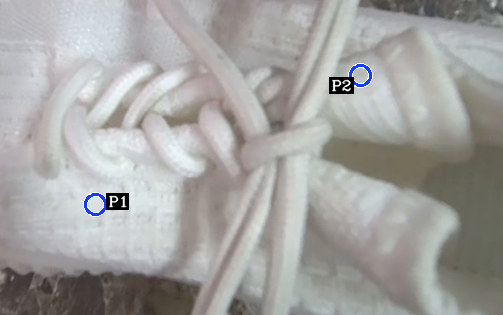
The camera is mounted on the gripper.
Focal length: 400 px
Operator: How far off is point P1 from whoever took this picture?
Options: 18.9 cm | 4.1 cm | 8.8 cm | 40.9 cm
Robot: 8.8 cm
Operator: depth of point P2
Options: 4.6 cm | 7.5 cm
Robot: 7.5 cm
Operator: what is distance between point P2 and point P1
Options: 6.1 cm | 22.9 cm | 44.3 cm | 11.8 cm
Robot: 6.1 cm
